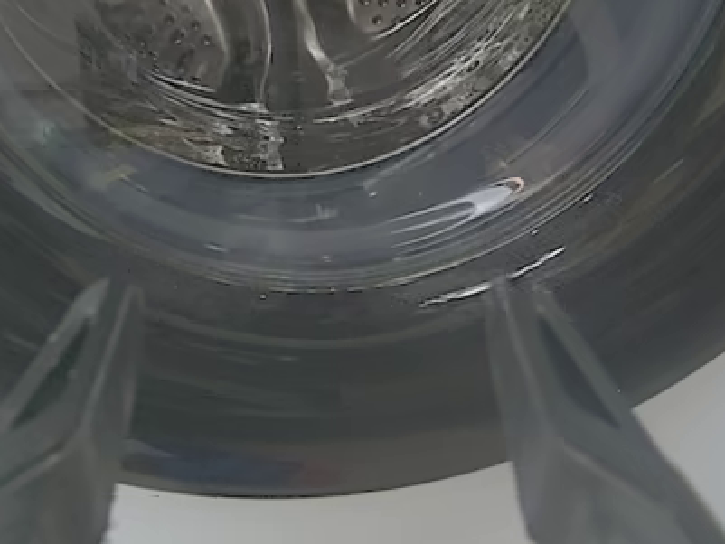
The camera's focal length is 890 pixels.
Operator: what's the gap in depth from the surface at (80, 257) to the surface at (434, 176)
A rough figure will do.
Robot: Approximately 5 centimeters
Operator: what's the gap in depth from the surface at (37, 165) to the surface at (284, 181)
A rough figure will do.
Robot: Approximately 6 centimeters
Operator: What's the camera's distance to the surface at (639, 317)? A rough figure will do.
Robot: Approximately 39 centimeters
